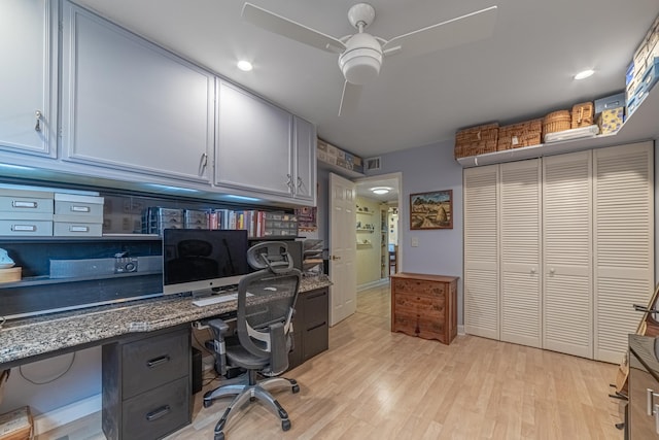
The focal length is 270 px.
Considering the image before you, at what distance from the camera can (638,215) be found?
8.36 ft

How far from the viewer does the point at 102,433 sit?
1704 millimetres

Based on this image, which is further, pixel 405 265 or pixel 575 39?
pixel 405 265

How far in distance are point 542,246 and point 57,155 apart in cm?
415

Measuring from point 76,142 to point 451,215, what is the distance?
3.65 m

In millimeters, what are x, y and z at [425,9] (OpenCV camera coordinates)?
(544, -1186, 1540)

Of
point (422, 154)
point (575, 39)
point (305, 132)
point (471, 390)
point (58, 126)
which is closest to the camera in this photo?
point (58, 126)

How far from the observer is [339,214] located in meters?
3.95

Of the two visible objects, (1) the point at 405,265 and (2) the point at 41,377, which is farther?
(1) the point at 405,265

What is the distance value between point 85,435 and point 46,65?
2153 millimetres

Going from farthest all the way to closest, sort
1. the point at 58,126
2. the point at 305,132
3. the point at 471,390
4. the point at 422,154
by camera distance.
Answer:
the point at 422,154, the point at 305,132, the point at 471,390, the point at 58,126

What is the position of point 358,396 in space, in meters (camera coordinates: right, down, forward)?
(0.23, 1.38, 2.14)

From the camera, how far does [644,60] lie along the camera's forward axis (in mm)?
1733

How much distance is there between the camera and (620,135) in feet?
7.89

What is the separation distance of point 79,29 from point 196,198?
1.28m

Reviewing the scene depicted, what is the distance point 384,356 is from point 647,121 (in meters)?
2.95

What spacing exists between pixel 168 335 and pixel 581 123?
3788 millimetres

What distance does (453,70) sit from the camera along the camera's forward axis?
2.12 m

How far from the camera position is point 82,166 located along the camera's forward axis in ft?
5.07

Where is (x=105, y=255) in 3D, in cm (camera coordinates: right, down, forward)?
(-161, 25, 196)

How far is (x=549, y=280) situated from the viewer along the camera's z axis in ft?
9.71

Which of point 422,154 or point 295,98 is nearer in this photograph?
point 295,98

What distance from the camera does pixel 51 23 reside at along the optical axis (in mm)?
1448
